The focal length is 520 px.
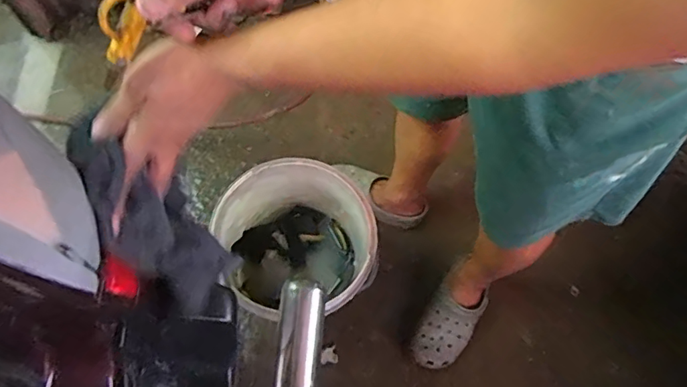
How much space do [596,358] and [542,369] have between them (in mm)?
131

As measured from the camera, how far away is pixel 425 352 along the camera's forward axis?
3.685 ft

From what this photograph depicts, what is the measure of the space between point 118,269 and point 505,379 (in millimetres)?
1063

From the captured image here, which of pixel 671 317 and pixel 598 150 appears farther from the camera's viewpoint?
pixel 671 317

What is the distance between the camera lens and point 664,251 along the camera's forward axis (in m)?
1.29

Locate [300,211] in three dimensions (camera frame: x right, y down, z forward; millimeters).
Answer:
(-96, 40, 1165)

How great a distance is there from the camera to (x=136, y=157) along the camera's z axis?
0.43 meters

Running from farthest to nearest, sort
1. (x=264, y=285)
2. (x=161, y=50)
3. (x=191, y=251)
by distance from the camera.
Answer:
(x=264, y=285) > (x=191, y=251) > (x=161, y=50)

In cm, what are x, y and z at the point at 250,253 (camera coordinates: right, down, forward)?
(-19.9, 12.9, 111.1)

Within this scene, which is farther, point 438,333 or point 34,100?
point 34,100

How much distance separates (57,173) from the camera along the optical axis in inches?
14.10

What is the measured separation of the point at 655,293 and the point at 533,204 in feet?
2.85

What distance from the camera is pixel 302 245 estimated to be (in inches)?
45.17

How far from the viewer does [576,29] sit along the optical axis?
0.777 feet

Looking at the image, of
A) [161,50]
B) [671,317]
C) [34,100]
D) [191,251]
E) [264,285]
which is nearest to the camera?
[161,50]

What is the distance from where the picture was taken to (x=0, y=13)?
4.645ft

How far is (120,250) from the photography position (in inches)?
17.11

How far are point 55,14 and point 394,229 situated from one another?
105.4 cm

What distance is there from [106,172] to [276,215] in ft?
2.42

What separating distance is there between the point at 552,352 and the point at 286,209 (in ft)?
2.46

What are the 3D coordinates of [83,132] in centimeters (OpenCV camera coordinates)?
(-22.1, -5.2, 43.8)

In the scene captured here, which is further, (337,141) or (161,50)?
(337,141)

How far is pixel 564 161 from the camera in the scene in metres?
0.54
